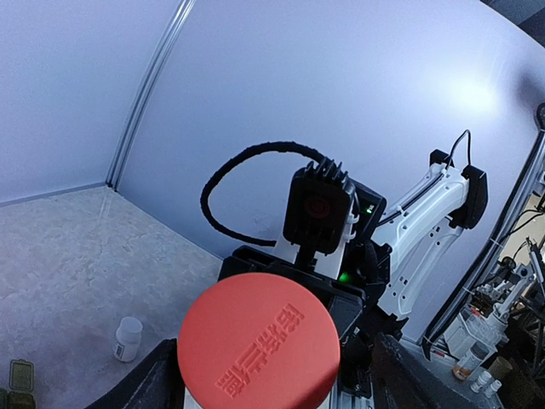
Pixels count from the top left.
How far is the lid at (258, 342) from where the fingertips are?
21 mm

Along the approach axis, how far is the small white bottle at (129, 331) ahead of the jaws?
154 mm

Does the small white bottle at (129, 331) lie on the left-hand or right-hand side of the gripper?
Left

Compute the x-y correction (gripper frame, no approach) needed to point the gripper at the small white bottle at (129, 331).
175 mm to the left, then 189 mm down

